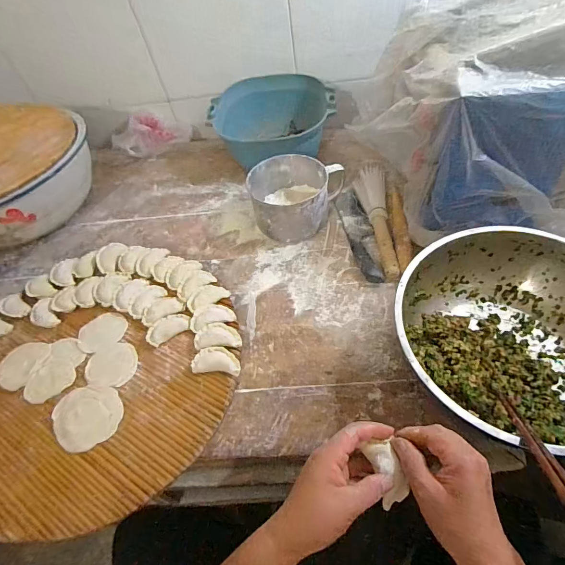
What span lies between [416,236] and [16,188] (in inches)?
27.24

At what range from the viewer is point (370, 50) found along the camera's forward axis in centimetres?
87.9

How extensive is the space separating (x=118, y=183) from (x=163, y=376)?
52.8 cm

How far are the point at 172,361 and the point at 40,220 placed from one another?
407 mm

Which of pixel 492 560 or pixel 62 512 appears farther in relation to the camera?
pixel 62 512

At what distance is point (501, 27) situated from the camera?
54.2 cm

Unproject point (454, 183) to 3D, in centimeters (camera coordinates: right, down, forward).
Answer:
(25.1, -14.3, 53.4)

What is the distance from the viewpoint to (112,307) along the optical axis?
0.625 m

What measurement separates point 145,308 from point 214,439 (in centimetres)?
23.8

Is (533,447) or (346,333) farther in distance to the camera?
(346,333)

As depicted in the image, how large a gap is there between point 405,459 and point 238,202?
0.589 metres

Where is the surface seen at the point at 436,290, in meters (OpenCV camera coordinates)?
(0.240, 0.012, 0.561)

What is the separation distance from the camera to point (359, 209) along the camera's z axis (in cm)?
72.0

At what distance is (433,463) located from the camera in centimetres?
31.8

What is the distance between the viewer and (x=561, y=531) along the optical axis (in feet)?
1.904

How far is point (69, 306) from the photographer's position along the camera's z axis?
0.629 metres

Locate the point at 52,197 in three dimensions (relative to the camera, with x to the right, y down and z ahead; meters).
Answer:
(-0.429, -0.156, 0.737)

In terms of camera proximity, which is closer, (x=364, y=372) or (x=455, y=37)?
(x=364, y=372)

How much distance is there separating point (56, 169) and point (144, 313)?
350mm

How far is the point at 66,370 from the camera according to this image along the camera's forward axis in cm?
55.8

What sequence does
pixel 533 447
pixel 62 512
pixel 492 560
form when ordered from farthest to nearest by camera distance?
pixel 62 512
pixel 533 447
pixel 492 560

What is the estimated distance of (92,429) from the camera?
49.8 cm

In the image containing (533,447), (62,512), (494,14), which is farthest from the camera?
(494,14)
